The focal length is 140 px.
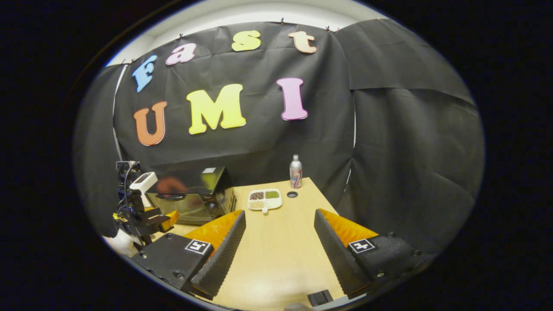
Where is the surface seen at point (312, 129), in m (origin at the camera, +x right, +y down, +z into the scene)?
(0.215, -0.206, 0.814)

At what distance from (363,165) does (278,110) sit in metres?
0.69

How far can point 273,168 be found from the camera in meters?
0.85

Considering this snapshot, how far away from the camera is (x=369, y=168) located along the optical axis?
75.0 centimetres

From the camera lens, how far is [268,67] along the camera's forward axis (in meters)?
0.67

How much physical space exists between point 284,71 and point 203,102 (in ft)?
1.75

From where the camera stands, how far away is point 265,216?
517 millimetres

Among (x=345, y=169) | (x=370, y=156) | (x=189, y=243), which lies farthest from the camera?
(x=345, y=169)

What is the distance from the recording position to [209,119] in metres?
0.70

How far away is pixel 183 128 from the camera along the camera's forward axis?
0.67m

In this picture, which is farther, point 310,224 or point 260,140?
point 260,140

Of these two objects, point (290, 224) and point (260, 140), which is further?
point (260, 140)

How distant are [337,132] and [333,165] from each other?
25.9cm

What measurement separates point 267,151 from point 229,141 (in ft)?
0.78

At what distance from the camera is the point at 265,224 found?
0.47 m

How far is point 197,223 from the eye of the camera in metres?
0.43

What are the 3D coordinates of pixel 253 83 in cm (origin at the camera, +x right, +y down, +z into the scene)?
(-14.2, -50.1, 68.9)
